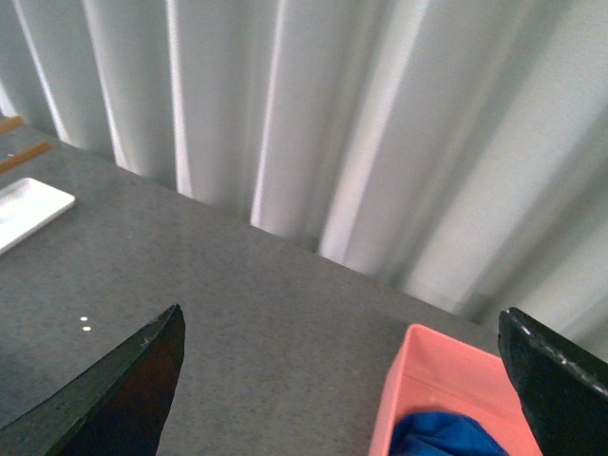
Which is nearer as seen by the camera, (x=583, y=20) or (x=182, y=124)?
(x=583, y=20)

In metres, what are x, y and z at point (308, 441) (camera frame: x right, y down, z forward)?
(0.006, 0.248, 0.447)

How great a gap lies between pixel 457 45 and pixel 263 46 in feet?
0.867

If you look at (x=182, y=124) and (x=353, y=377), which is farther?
(x=182, y=124)

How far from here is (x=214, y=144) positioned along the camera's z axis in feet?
2.144

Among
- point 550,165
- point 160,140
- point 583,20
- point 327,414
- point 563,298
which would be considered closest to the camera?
point 583,20

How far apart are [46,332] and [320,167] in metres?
0.452

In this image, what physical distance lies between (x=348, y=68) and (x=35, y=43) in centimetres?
53.6

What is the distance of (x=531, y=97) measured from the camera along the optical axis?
411 millimetres

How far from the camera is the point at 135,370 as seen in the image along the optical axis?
7.8 centimetres

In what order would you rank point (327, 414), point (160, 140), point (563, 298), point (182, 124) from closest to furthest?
point (327, 414) < point (563, 298) < point (182, 124) < point (160, 140)

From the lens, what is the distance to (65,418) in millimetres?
64

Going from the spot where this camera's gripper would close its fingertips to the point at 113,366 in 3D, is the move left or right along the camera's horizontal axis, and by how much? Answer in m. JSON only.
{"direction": "left", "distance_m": 0.046}

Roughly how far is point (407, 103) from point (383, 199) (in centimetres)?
15.0

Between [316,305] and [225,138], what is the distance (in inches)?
12.65

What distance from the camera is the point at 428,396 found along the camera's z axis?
514 millimetres

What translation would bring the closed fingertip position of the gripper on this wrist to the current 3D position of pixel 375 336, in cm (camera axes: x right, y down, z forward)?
(10.2, 13.6, 47.6)

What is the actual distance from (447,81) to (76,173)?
0.684m

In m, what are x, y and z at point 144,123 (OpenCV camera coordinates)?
(-0.291, -0.203, 0.691)

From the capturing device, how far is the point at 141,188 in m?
0.736

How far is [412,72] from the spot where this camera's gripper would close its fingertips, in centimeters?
40.7

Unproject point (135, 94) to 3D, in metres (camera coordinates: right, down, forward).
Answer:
(-0.291, -0.241, 0.650)

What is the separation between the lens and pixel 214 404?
0.461 m

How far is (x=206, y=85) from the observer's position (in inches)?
22.68

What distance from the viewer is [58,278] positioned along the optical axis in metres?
0.553

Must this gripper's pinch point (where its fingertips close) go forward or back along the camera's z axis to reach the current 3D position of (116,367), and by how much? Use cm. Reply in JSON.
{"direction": "back", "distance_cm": 2.5}

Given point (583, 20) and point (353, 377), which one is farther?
point (353, 377)
